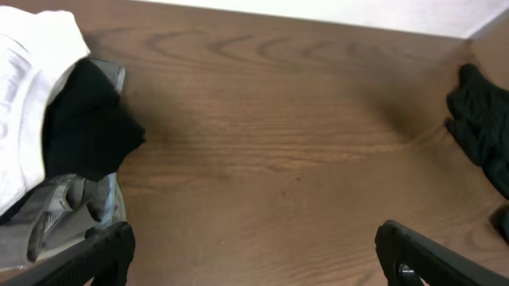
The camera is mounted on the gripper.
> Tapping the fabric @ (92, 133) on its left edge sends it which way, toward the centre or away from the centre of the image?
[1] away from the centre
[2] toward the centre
2
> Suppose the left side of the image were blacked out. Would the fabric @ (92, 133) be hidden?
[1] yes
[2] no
1
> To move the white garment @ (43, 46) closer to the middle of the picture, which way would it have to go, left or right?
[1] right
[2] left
1
